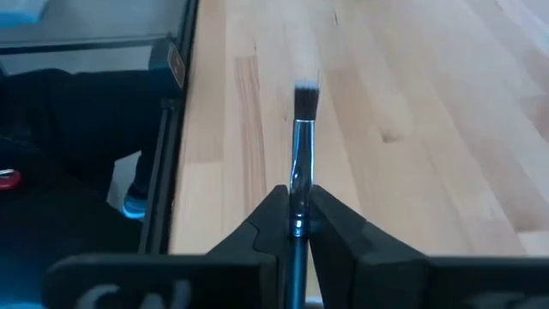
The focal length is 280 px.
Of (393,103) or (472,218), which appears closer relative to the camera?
(472,218)

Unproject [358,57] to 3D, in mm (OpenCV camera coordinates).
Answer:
(123, -144, 408)

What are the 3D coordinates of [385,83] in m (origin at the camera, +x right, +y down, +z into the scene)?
(0.152, -0.098, 0.378)

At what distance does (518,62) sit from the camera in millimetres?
397

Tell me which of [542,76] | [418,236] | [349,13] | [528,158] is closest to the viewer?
[418,236]

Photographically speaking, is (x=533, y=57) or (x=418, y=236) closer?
(x=418, y=236)

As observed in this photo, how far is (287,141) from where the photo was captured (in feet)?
1.083

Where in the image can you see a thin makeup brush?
(302, 136)

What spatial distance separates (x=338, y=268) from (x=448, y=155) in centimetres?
30.4

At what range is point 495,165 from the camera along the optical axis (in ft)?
1.007

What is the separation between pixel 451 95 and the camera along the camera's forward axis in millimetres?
365

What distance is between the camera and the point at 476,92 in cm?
36.7

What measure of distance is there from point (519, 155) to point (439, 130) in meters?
0.087

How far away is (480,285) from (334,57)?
413 mm

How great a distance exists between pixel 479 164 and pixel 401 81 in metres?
0.143

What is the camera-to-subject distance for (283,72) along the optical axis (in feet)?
1.291

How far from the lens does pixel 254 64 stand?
40.4 cm

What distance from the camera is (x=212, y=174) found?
1.012 ft
